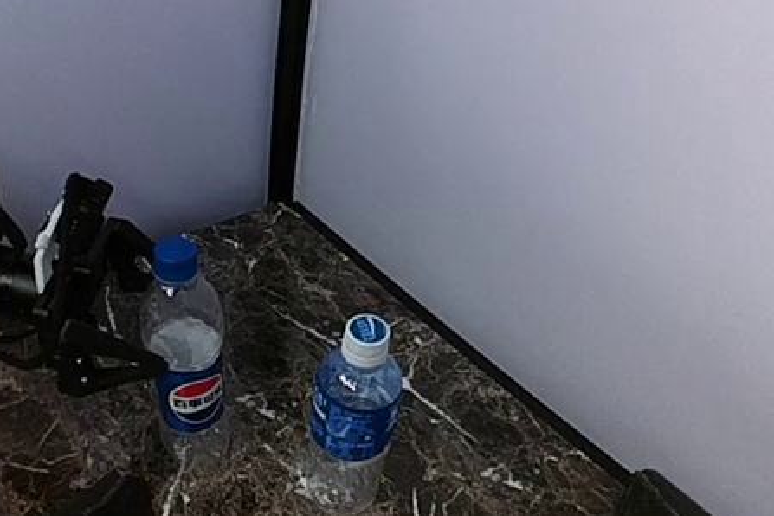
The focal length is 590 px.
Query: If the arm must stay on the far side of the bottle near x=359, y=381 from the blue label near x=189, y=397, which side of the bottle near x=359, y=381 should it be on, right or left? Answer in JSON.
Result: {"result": "right"}
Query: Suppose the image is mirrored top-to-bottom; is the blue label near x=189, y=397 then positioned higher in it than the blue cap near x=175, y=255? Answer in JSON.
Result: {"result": "yes"}
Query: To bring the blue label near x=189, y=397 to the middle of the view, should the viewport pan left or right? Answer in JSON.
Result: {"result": "left"}
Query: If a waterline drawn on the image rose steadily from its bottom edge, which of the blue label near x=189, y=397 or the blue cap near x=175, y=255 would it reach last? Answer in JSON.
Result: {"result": "the blue cap"}
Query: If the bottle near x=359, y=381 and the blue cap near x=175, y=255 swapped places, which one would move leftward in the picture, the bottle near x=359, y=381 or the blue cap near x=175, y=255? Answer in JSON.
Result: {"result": "the bottle"}
